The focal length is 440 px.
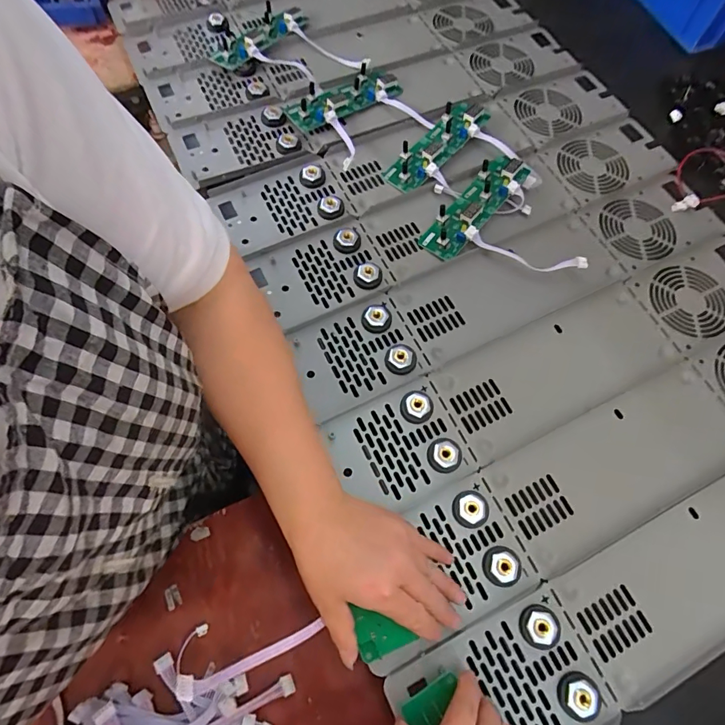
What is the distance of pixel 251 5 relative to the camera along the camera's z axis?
2.051ft

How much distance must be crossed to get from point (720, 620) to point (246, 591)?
0.395 meters

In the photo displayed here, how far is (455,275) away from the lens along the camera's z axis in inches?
18.85

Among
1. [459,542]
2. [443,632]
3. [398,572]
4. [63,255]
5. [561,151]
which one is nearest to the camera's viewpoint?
[63,255]

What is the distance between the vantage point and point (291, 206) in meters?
0.510

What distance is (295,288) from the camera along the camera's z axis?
0.469m

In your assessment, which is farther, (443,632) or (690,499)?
(690,499)

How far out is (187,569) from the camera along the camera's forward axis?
406mm

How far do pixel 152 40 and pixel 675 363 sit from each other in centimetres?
76.7

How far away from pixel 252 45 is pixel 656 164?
0.538m

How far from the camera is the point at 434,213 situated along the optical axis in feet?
1.652

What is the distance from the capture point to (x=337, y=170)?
530 millimetres

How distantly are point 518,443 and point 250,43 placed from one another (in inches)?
23.67

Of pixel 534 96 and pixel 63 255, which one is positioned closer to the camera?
pixel 63 255

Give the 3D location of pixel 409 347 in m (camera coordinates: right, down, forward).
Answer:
(0.046, -0.015, 0.439)

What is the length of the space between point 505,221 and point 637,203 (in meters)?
0.161

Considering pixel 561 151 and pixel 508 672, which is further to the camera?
pixel 561 151

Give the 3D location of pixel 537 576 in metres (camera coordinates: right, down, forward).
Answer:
(0.145, 0.178, 0.366)

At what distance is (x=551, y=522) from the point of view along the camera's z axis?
38.3 centimetres

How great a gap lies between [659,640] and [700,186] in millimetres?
496

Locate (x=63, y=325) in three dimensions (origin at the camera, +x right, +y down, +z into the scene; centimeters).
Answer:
(-11.7, -1.5, 17.3)

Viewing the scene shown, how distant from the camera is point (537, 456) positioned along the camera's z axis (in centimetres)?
40.3

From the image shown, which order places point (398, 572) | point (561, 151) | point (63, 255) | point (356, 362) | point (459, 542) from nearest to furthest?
point (63, 255)
point (398, 572)
point (459, 542)
point (356, 362)
point (561, 151)
